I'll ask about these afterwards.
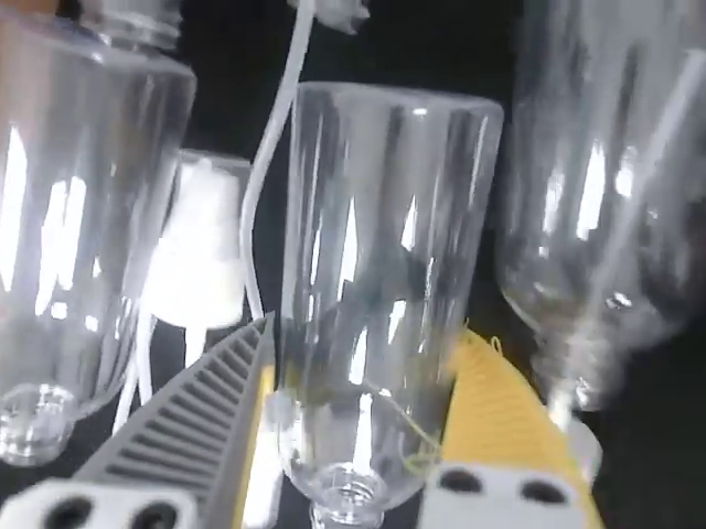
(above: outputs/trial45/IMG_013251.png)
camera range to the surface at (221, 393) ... 0.12 m.
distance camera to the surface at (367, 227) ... 0.12 m.
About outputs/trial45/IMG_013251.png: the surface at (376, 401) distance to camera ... 0.13 m.
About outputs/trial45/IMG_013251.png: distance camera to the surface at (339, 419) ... 0.13 m.
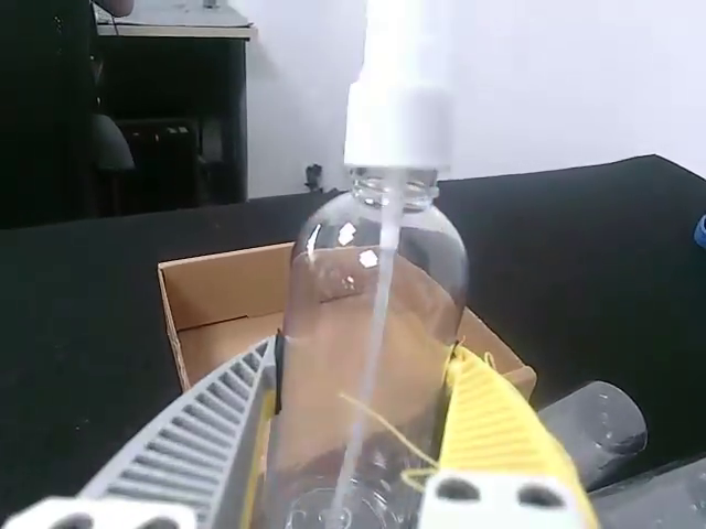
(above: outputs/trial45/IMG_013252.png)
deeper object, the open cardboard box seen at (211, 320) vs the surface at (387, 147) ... The open cardboard box seen at (211, 320).
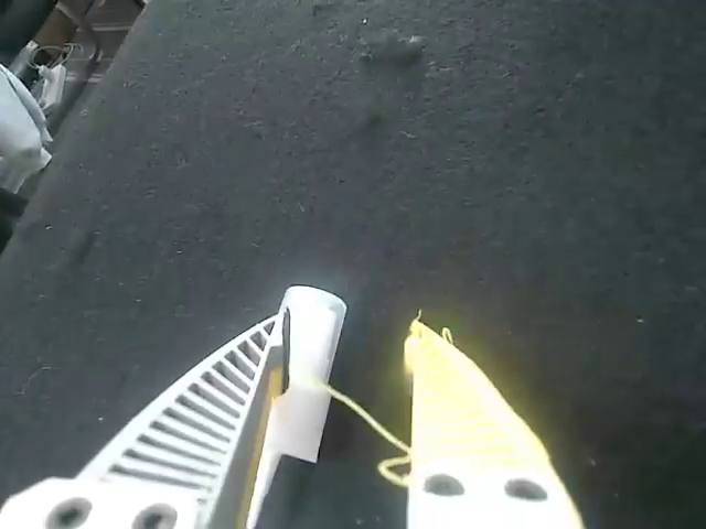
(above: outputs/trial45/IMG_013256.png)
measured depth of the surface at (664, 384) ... 0.08 m.
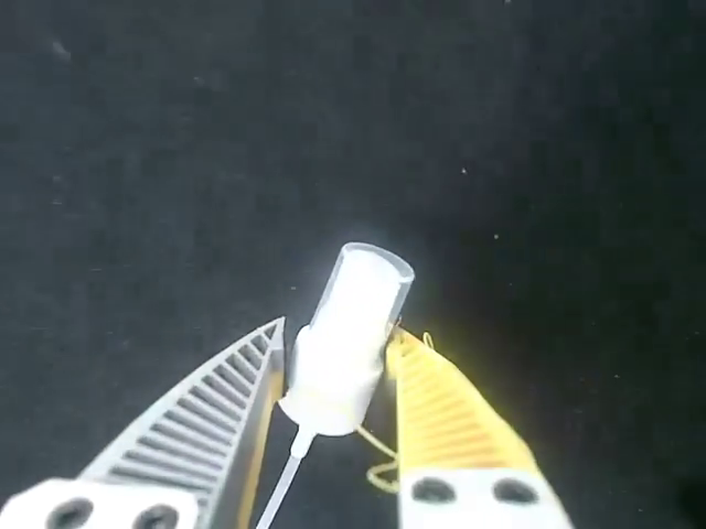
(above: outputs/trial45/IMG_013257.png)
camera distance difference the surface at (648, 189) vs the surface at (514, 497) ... 0.05 m.
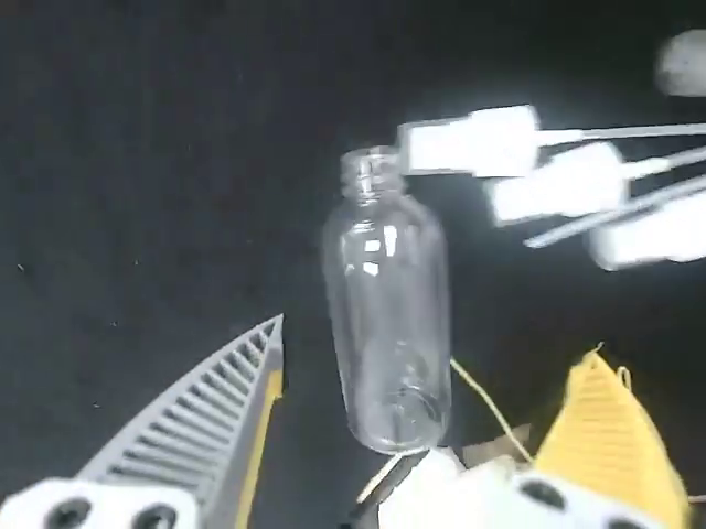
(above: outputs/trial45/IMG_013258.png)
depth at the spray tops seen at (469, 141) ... 0.17 m.
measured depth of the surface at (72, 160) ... 0.18 m.
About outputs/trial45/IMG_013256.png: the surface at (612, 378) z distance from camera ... 0.08 m.
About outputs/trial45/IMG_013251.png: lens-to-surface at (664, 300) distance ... 0.14 m.
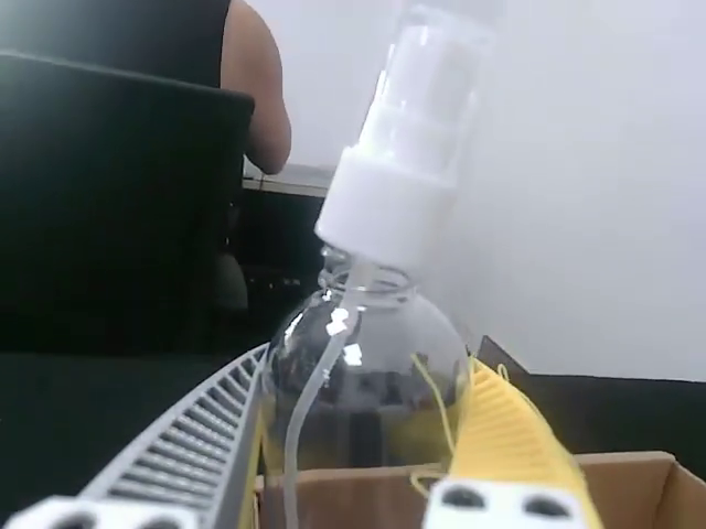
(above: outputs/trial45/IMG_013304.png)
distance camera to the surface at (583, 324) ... 0.94 m.
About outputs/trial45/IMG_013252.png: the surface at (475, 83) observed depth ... 0.95 m.
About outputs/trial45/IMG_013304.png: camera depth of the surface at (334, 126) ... 1.54 m.
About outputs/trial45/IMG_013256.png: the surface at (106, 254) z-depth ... 0.15 m.
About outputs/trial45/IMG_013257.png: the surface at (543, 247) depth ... 0.13 m.
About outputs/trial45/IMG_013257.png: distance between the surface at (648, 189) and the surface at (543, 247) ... 0.03 m.
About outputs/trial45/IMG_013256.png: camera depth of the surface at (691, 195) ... 0.09 m.
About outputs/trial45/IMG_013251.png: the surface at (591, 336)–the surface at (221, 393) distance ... 0.10 m.
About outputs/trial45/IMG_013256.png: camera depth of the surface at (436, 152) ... 0.11 m.
